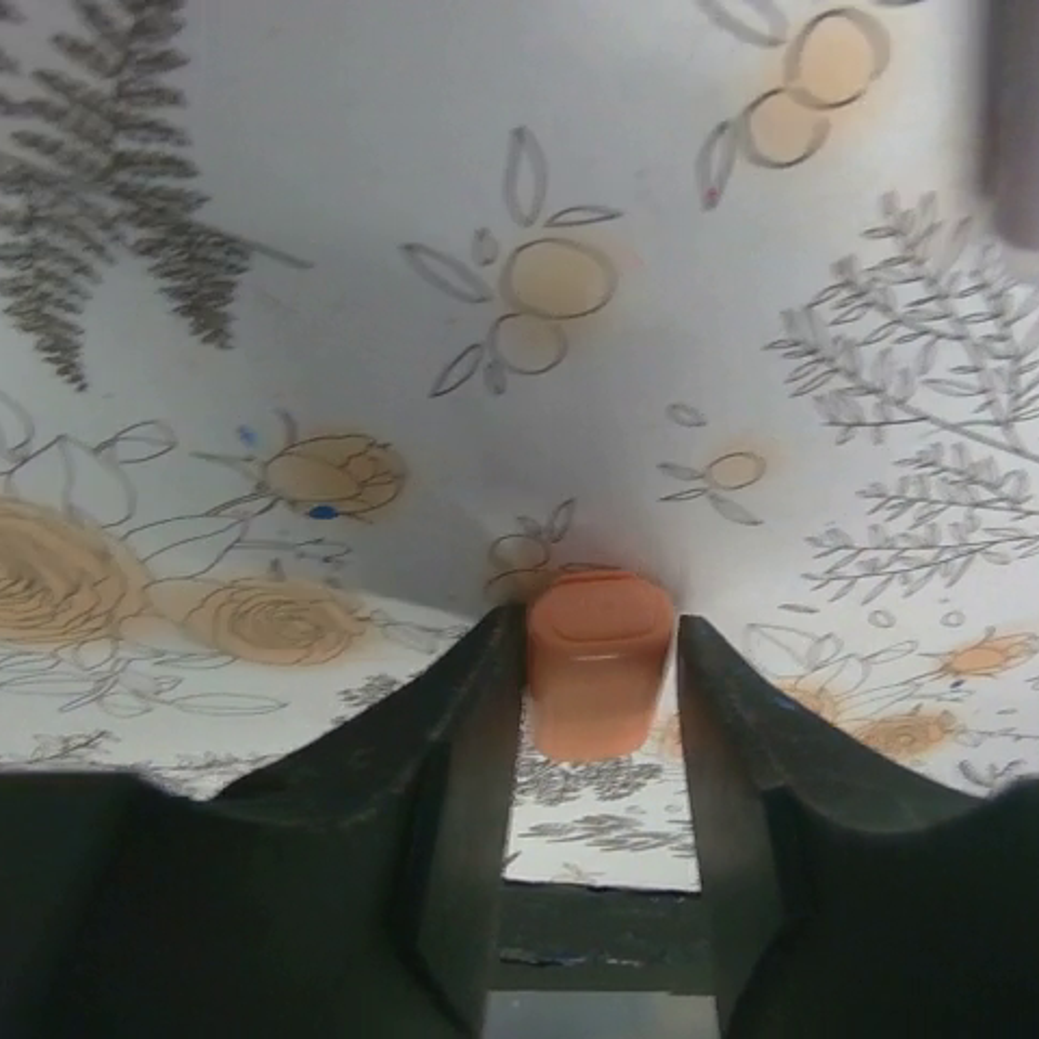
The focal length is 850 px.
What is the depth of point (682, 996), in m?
0.430
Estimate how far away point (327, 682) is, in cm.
16.1
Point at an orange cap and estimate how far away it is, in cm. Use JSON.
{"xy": [605, 622], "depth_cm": 13.7}
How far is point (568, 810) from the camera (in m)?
0.223
